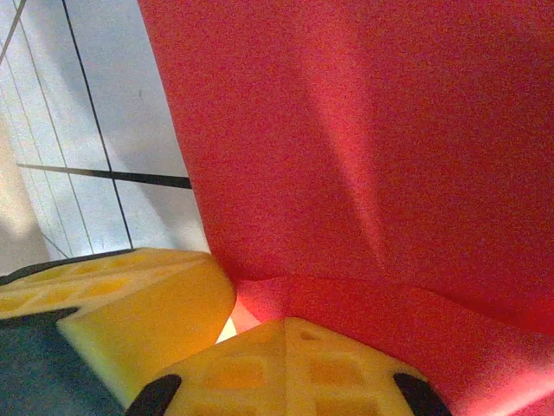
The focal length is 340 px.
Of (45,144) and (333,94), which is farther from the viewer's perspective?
(45,144)

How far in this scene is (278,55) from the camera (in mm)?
68

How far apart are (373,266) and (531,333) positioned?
0.085ft

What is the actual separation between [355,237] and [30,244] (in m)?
0.626

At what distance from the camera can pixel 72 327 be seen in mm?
70

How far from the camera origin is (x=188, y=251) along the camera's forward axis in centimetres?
10.6

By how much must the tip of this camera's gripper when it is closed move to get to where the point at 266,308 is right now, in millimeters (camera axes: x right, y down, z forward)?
(-5, -7, 5)

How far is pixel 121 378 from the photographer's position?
7.4 cm

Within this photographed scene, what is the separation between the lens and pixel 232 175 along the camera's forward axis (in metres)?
0.092

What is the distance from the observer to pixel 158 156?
0.125 meters

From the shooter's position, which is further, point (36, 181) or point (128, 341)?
point (36, 181)

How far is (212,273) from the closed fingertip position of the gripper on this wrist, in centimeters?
2.6

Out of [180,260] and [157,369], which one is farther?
[180,260]

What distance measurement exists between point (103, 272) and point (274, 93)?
71mm

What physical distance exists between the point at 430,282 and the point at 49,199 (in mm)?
387

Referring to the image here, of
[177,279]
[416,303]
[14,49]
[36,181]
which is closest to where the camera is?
[416,303]

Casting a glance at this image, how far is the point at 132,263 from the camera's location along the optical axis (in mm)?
103

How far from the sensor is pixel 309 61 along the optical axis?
6.4 cm

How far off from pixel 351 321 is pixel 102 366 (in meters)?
0.054

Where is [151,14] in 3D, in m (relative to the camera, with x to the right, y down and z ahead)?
(-0.036, -0.056, 0.097)

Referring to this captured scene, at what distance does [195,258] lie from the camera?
0.322ft

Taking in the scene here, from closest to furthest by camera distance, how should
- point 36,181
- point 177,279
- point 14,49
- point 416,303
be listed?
point 416,303 → point 177,279 → point 14,49 → point 36,181

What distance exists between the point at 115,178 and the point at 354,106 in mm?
144

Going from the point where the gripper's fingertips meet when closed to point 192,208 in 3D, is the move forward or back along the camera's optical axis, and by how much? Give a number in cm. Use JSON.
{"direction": "forward", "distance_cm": 2.4}

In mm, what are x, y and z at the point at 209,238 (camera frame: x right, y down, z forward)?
(-22, 9, 111)

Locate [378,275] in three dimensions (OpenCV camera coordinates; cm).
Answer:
(2.0, 1.2, 6.6)

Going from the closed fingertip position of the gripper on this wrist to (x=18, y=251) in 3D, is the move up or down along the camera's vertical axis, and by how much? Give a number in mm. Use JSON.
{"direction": "down", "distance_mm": 29}
